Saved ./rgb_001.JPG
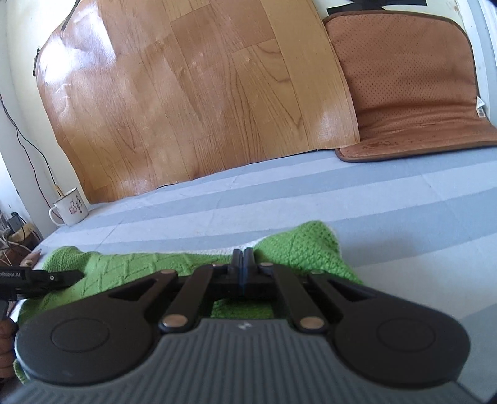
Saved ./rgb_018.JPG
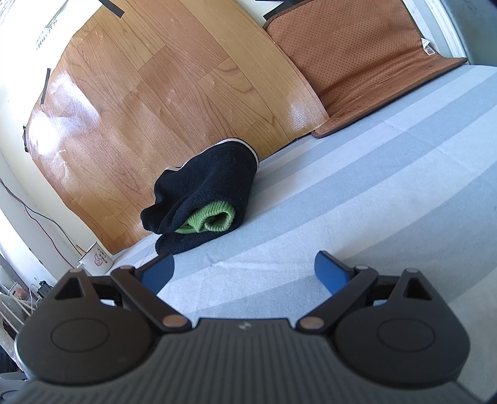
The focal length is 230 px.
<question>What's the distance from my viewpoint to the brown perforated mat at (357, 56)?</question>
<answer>~34.8 centimeters</answer>
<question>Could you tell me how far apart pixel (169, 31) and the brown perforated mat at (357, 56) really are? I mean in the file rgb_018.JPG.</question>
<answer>~38.7 centimeters</answer>
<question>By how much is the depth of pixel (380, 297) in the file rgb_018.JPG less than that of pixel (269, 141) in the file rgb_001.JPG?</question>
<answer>34.0 centimeters</answer>
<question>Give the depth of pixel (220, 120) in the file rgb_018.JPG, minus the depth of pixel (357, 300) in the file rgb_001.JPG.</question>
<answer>38.8 centimeters</answer>
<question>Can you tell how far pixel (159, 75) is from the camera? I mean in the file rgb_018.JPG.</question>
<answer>~42.1 centimeters</answer>
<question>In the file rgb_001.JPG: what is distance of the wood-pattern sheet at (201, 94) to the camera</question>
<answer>~40.3 centimeters</answer>
